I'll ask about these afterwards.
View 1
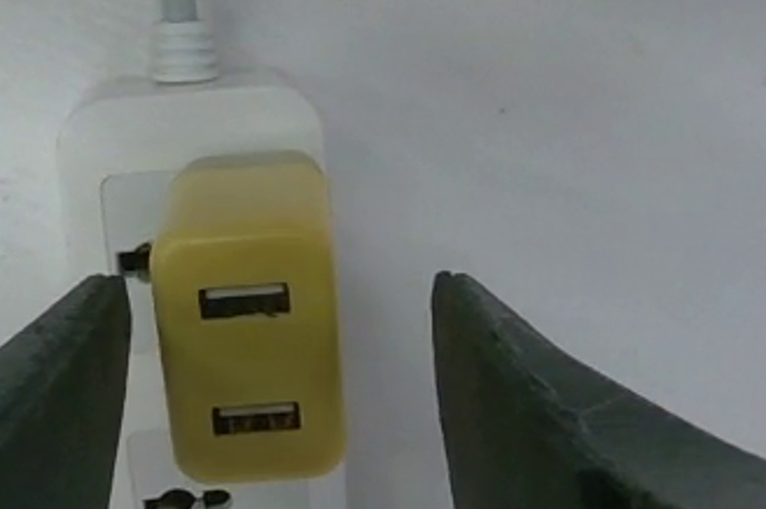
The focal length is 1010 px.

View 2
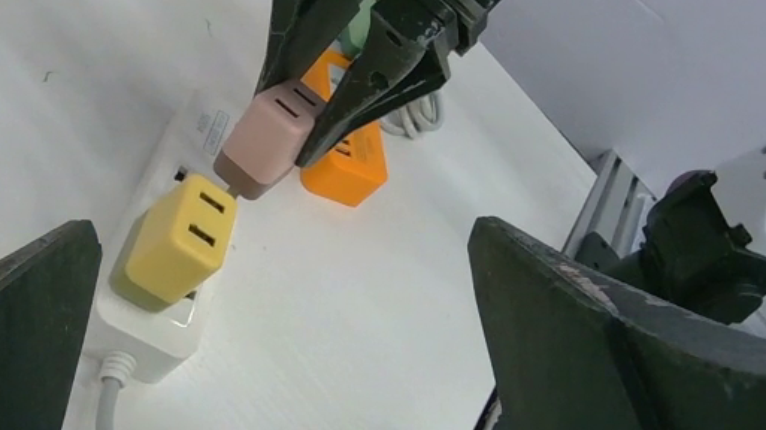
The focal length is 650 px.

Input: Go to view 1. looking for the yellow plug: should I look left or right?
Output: left
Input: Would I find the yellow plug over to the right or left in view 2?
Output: left
